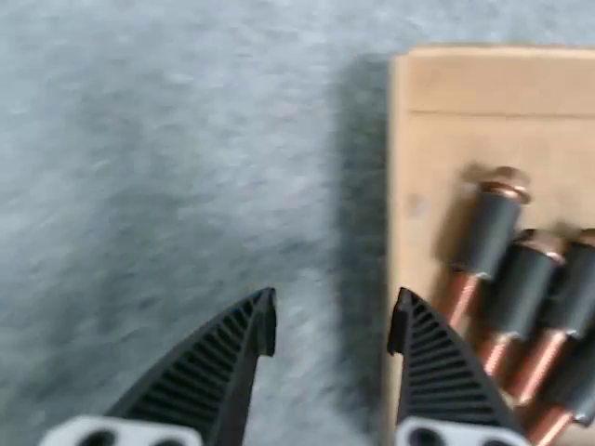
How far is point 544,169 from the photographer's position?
0.611ft

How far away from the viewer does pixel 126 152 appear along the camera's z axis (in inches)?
8.03

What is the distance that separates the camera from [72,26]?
0.734ft

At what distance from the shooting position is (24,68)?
22.0 centimetres

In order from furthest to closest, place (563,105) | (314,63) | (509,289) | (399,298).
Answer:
1. (314,63)
2. (563,105)
3. (509,289)
4. (399,298)

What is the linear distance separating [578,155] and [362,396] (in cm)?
14.1

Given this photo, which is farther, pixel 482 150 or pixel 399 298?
pixel 482 150

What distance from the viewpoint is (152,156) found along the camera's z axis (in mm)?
202

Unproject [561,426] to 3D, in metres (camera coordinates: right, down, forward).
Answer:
(0.092, 0.074, 0.152)

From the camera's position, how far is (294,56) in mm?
210

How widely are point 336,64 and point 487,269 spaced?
0.394ft

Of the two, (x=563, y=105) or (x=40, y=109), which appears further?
(x=40, y=109)

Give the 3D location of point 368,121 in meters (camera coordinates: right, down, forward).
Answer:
(0.029, -0.049, 0.199)

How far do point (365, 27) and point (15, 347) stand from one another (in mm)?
222

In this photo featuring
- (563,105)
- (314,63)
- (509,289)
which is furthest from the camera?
(314,63)

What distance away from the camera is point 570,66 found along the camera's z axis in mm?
159

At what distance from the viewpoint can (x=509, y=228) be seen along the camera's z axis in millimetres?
168

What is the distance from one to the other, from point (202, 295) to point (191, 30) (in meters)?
0.137

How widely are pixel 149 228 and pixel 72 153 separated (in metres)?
0.056

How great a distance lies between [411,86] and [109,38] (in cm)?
15.9

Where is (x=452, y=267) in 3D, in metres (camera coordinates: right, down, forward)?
(0.059, 0.018, 0.172)

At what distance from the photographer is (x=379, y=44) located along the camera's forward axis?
20.9cm

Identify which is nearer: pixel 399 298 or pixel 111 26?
pixel 399 298
